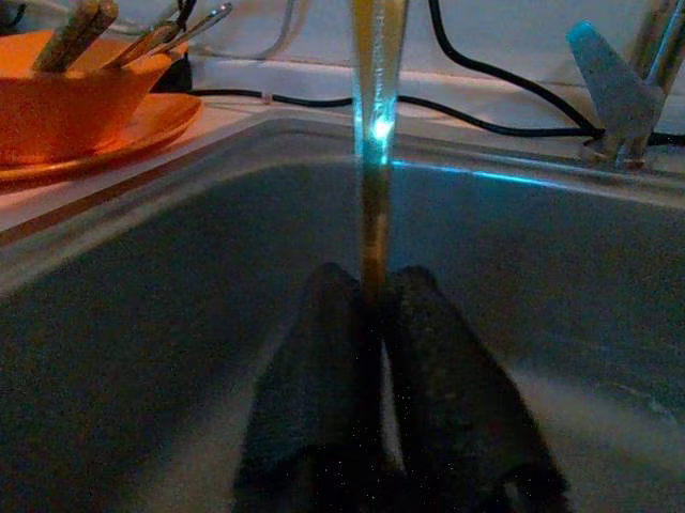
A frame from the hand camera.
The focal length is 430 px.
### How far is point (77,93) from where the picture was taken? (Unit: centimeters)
22

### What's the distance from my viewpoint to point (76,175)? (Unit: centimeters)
25

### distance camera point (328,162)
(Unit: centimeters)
29

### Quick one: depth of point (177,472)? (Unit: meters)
0.25

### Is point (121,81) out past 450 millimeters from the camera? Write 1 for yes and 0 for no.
0

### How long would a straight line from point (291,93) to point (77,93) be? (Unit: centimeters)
21

